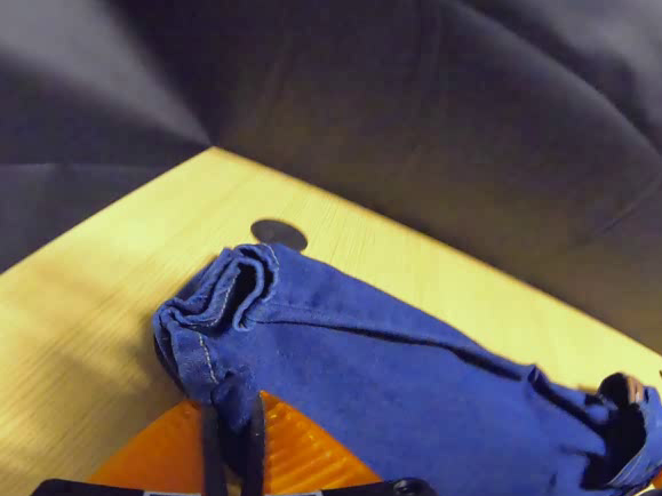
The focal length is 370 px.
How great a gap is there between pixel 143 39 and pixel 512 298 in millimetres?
563

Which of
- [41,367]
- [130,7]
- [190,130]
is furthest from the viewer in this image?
[190,130]

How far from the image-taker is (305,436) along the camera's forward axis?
106mm

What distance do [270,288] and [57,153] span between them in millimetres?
362

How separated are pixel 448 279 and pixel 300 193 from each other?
21.0 cm

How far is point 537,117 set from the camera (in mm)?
287

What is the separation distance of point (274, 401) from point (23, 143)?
0.452 m

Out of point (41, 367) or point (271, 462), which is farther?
point (41, 367)

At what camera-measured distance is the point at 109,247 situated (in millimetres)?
242

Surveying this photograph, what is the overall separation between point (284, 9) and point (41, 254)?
0.317 metres

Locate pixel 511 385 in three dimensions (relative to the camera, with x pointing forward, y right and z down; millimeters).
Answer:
(273, 166, 133)

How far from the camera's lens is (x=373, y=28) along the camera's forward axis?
0.268 m

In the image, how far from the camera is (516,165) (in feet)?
1.103

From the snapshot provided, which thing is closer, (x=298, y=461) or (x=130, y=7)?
(x=298, y=461)

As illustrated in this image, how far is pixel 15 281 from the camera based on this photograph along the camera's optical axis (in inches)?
6.87

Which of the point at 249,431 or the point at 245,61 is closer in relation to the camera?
the point at 249,431

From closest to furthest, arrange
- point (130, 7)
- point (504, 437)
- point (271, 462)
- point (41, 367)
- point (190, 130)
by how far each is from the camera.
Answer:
1. point (271, 462)
2. point (41, 367)
3. point (504, 437)
4. point (130, 7)
5. point (190, 130)

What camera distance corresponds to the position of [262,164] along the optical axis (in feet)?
1.453

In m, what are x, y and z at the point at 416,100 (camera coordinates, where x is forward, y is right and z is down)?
(0.317, 0.089, -0.155)

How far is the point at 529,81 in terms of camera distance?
0.262 metres

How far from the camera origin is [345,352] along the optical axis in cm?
23.3

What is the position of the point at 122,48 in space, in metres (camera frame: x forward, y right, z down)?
(0.310, -0.223, -0.264)

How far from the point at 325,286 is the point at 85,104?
0.367 m
